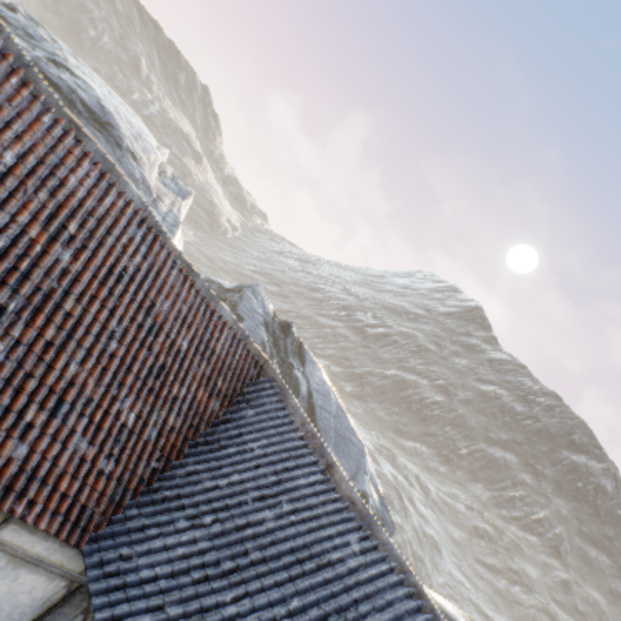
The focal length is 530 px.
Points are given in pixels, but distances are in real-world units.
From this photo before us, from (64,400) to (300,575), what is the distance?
3.81 metres

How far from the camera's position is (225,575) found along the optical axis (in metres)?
7.15

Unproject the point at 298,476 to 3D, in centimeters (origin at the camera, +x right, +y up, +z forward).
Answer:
(-21, -260, 876)

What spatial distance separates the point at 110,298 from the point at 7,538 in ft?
10.2

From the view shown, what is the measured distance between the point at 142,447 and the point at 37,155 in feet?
14.1

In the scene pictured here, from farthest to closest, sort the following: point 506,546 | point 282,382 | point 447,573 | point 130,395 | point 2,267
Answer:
point 506,546 > point 447,573 > point 282,382 > point 130,395 > point 2,267

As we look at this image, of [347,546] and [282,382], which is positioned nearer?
[347,546]

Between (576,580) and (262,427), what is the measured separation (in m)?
84.4

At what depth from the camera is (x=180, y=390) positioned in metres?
8.66

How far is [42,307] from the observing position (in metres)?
6.43

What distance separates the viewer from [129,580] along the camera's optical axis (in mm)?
6731

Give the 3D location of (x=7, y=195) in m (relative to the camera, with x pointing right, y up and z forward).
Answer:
(-3.59, 1.37, 6.07)

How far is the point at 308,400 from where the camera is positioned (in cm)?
2601

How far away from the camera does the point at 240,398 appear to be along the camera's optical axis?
997 centimetres

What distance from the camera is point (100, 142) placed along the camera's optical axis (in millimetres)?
22069

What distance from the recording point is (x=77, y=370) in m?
6.90

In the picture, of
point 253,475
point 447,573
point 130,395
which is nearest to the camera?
point 130,395

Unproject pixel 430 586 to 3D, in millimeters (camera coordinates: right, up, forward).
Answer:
(9613, -22218, 46072)

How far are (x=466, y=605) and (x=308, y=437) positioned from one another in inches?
1862

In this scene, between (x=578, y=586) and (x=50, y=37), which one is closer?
(x=50, y=37)

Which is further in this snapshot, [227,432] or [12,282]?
[227,432]

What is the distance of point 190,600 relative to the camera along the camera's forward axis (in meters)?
6.77

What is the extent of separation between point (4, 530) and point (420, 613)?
522 cm
